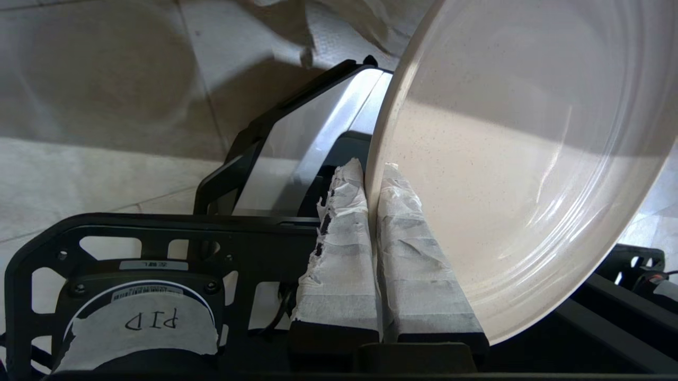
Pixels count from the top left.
How far away from the viewer does the point at <170, 105> sit, in centimetres?
60.9
Can you tell how much farther the camera is from the point at <194, 105> than from the point at <208, 203>, in centimetres?
14.8
Work out how far the point at <213, 301> is from the camera's viewpoint. Give it in centimetres.
23.9
Camera distance of the point at <104, 311>, in centimetres?
19.8
Which has the lower depth value, the point at <311, 227> or the point at <146, 202>?
point at <311, 227>
